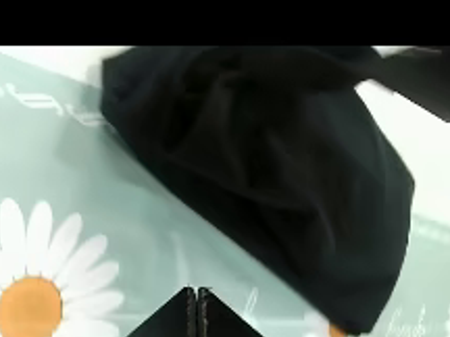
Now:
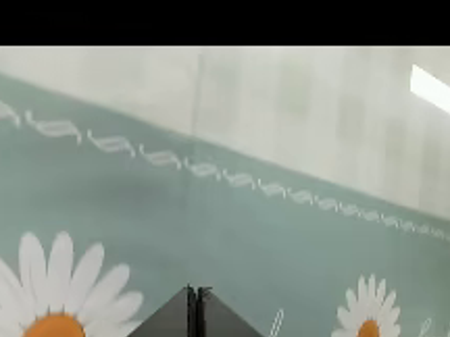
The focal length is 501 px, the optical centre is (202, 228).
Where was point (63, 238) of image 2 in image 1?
[42, 205]
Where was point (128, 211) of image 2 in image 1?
[106, 183]
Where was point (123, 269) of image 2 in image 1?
[101, 239]
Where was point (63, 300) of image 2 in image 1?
[41, 265]
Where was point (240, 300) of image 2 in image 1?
[214, 277]
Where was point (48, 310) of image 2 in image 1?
[26, 274]
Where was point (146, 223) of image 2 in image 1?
[124, 197]
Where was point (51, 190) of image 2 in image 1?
[31, 159]
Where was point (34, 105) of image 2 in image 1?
[17, 76]
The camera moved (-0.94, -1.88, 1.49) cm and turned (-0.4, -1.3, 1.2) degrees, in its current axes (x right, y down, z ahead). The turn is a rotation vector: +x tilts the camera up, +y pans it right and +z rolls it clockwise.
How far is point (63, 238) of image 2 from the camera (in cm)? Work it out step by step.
In image 1: (42, 205)
Lens distortion: small
Without the rotation = (42, 205) rotated by (0.4, 1.3, -1.2) degrees = (54, 205)
Disparity in y = 205 − 238 = -33 px
Pixels from centre = 205 − 228 = -23 px
Depth = (focal length × move down − pixels from centre × move ahead) / disparity = (501 × (-1.88) − (-23) × 1.49) / (-33) = (-941.88 − (-34.27)) / (-33) = -907.61 / (-33) = 27.5 cm
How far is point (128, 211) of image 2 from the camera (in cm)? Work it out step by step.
In image 1: (106, 183)
Lens distortion: small
Without the rotation = (106, 183) rotated by (0.4, 1.3, -1.2) degrees = (117, 182)
Disparity in y = 182 − 211 = -29 px
Pixels from centre = 182 − 228 = -46 px
Depth = (focal length × move down − pixels from centre × move ahead) / disparity = (501 × (-1.88) − (-46) × 1.49) / (-29) = (-941.88 − (-68.54)) / (-29) = -873.34 / (-29) = 30.1 cm
